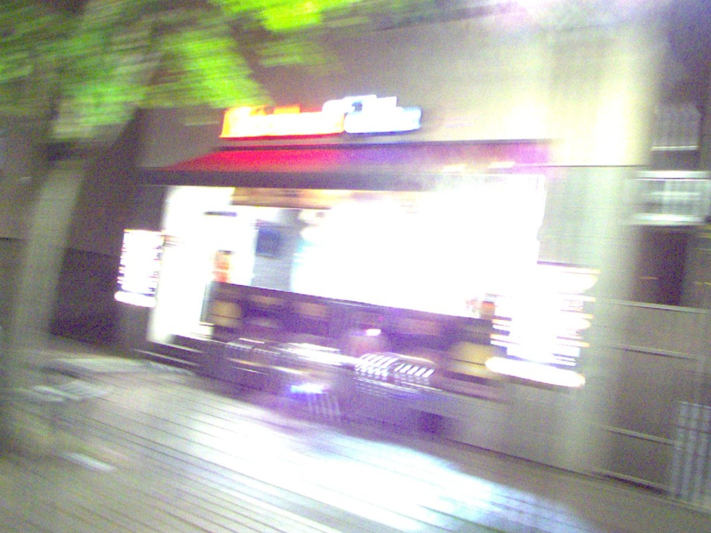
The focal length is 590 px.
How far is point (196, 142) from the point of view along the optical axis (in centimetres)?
1025

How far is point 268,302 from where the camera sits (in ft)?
29.5

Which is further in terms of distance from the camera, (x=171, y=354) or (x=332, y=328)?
(x=171, y=354)

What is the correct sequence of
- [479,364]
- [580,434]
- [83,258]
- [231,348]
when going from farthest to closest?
[83,258] > [231,348] > [479,364] > [580,434]

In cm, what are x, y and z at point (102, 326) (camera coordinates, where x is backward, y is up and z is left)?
(-1346, -130, 559)

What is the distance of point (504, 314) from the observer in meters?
6.89

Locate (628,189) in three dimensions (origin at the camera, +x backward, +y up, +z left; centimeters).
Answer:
(-627, 79, -292)

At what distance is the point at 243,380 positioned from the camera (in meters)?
9.01

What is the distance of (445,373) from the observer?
285 inches

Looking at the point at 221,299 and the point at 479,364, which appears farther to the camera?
the point at 221,299

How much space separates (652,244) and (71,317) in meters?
12.2

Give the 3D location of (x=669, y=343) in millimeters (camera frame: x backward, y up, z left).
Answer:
(-5890, -764, -3225)

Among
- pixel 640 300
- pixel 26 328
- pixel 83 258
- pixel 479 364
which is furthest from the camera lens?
pixel 83 258

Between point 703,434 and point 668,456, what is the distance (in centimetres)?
45

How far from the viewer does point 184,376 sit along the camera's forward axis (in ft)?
30.4

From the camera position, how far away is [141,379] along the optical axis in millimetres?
8461

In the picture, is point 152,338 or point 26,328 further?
point 152,338

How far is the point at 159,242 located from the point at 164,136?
180cm

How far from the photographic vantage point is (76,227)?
13.9 meters

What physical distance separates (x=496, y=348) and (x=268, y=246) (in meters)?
7.26

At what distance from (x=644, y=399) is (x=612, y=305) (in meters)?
1.01

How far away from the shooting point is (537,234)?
22.1 ft

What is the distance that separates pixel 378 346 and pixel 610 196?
11.1 feet
